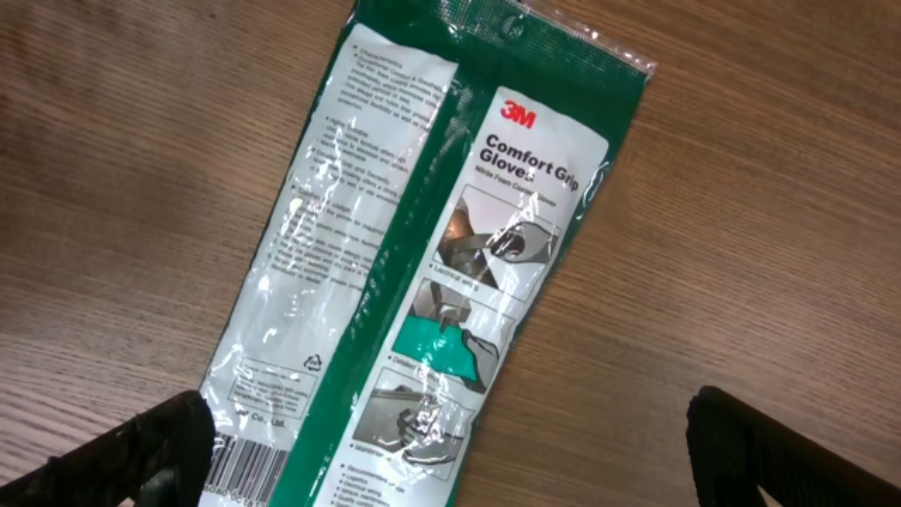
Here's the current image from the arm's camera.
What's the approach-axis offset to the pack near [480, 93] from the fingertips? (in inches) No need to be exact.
About 6 inches

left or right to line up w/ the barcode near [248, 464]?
Left

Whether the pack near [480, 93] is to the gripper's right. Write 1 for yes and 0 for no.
1

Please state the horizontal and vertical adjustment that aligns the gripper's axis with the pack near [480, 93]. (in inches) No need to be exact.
1 inch to the right, 2 inches up

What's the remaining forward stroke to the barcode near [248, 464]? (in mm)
About 77 millimeters

